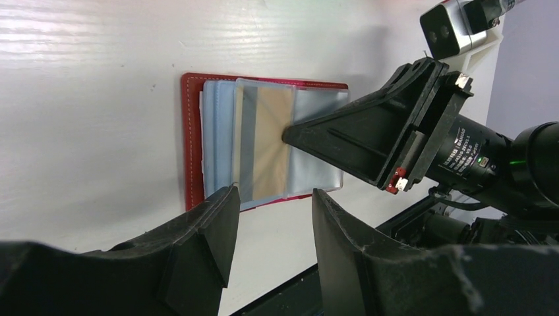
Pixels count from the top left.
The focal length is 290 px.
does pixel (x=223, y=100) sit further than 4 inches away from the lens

yes

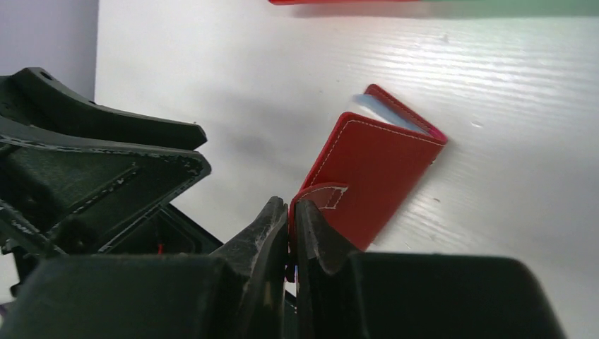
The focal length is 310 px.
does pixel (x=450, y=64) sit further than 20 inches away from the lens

no

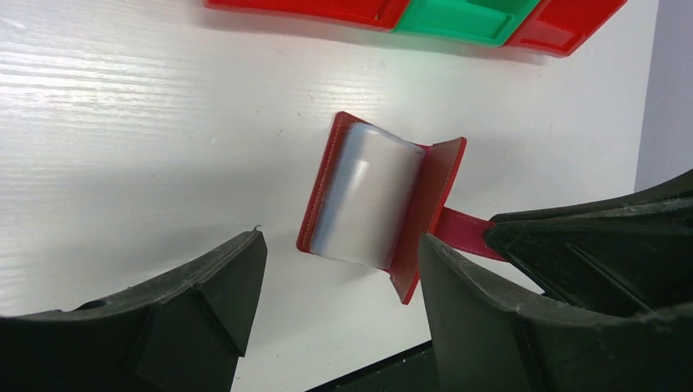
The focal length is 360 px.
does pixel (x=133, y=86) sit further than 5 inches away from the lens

yes

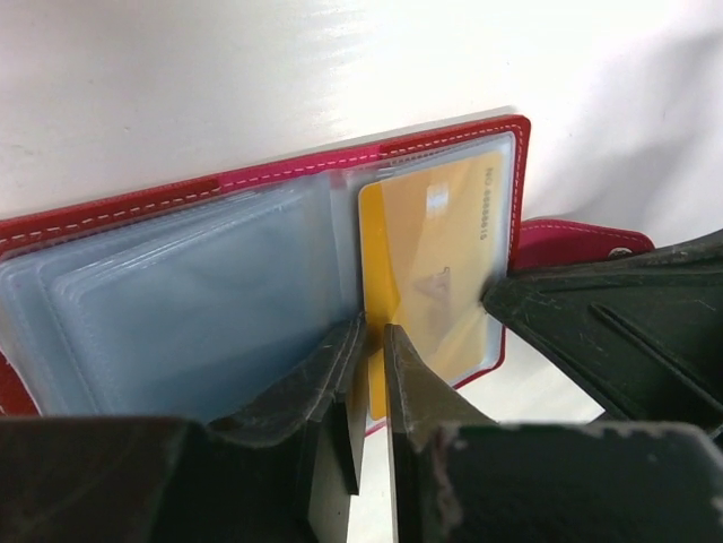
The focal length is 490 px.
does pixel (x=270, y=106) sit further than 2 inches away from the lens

yes

